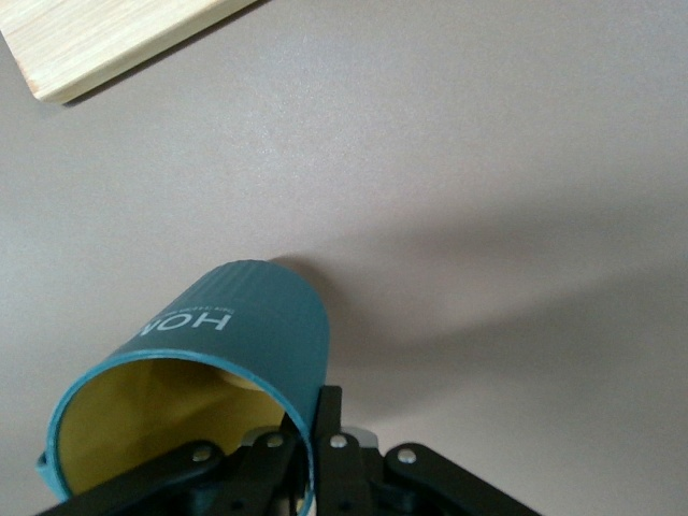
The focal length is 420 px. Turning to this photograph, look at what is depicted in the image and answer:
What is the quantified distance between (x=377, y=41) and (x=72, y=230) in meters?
0.206

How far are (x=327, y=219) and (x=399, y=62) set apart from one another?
87mm

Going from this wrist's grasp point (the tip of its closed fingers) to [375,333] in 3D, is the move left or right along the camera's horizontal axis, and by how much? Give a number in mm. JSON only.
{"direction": "right", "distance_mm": 27}

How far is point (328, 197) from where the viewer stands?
0.223 meters

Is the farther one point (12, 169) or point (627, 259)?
point (12, 169)

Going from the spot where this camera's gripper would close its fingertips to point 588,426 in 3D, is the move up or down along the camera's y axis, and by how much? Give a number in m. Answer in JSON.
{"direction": "down", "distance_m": 0.031}

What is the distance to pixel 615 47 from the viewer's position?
192 mm

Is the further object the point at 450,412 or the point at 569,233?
the point at 450,412

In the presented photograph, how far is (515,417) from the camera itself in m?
0.230

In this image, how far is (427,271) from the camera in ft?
0.730

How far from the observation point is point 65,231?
0.248 metres

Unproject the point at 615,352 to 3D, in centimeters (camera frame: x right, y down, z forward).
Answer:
(14.1, 4.8, 21.6)

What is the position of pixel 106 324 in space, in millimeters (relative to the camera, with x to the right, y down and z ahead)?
(-148, 40, 255)

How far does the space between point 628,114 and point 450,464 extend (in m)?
0.186

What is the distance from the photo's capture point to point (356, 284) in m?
0.229

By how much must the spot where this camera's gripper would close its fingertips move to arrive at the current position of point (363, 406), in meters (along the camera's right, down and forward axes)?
(0.021, 0.026, 0.078)

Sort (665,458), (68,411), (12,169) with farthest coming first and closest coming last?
(12,169) > (665,458) > (68,411)

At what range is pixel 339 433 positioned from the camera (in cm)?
12.2

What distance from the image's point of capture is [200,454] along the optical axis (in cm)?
11.0

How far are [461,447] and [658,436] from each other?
0.103 m

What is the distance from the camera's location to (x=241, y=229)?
9.15 inches

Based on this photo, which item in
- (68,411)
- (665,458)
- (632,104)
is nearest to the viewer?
(68,411)

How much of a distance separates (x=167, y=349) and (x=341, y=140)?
142 mm

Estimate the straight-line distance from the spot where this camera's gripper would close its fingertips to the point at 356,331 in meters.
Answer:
0.075

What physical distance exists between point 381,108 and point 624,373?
189mm

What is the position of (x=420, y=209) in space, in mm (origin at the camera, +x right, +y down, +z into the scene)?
(39, -26, 217)

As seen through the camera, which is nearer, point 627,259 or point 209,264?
point 627,259
